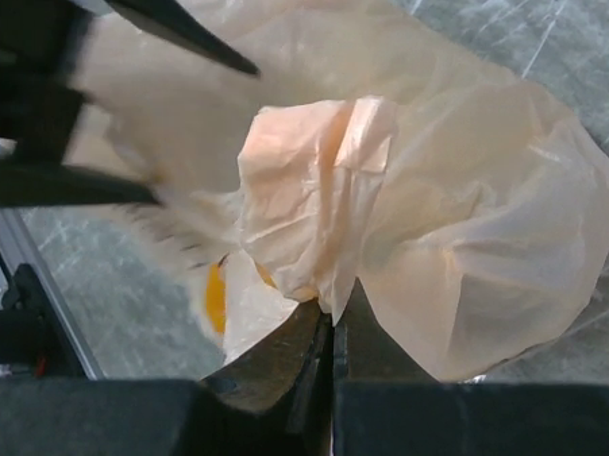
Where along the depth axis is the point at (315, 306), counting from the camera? 11.7 cm
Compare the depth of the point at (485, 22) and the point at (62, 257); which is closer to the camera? the point at (485, 22)
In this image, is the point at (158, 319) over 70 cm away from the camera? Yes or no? no
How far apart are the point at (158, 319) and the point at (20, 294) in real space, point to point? 25.9 cm
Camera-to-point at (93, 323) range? 61.3 cm
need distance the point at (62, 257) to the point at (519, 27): 57.1 cm
